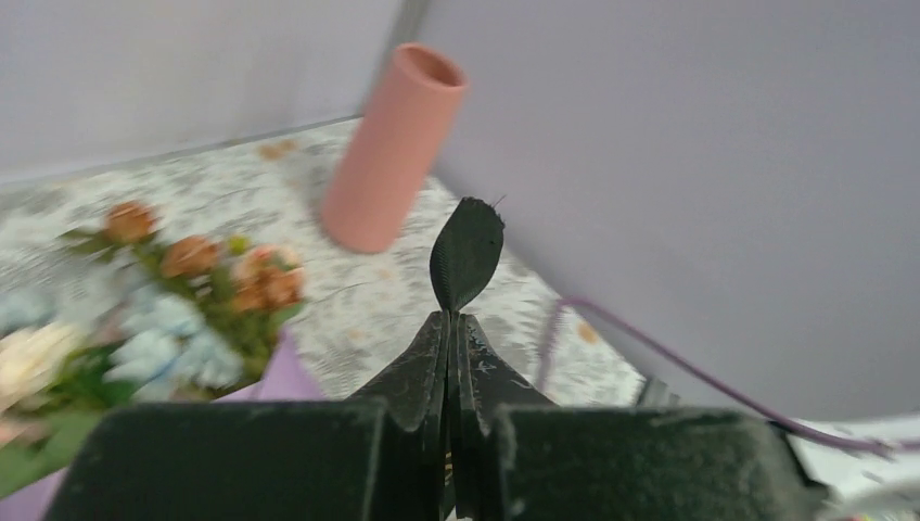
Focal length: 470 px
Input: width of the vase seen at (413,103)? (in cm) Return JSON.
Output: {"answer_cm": 10.0}
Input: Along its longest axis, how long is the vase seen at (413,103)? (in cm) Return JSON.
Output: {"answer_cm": 28.1}
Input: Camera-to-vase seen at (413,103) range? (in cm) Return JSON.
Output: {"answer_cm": 51.4}
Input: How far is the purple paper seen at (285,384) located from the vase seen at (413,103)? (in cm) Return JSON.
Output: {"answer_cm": 32.1}
